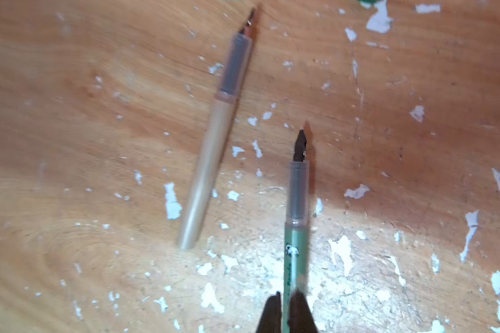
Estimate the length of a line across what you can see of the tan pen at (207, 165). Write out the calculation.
Physical span ≈ 12.1 cm
Opposite edges: (184, 249), (251, 12)
Span in pixels = √((251 − 184)² + (249 − 12)²) = 246 px
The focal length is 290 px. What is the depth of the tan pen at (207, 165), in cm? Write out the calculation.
Depth = focal length × physical span ÷ span in pixels = 290 × 12.1 ÷ 246 = 14.3 cm
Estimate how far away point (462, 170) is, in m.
0.13
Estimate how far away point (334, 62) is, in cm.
14.2
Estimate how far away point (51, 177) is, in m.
0.18
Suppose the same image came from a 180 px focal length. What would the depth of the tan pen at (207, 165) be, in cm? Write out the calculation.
Depth = focal length × physical span ÷ span in pixels = 180 × 12.1 ÷ 246 = 8.9 cm
